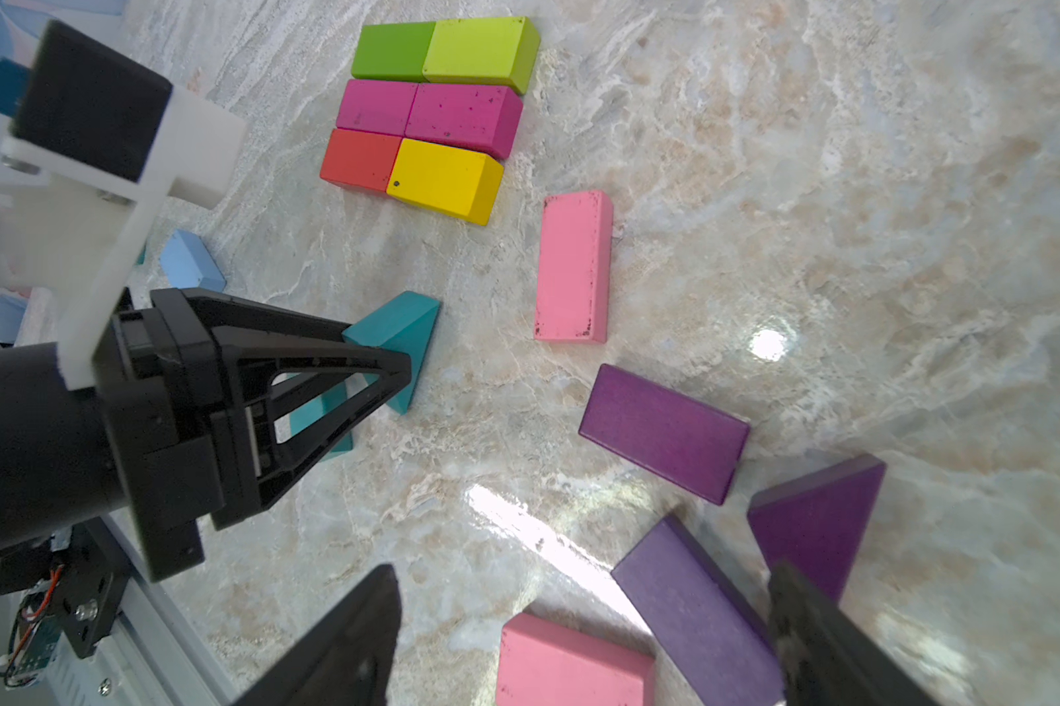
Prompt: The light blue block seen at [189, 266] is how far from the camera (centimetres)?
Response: 31.1 cm

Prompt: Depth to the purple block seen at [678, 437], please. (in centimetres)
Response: 16.2 cm

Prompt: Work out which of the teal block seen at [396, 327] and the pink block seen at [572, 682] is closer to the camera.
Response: the pink block

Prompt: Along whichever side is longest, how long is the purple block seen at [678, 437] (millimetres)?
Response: 59 mm

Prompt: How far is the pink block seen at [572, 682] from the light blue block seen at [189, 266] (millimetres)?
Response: 351 mm

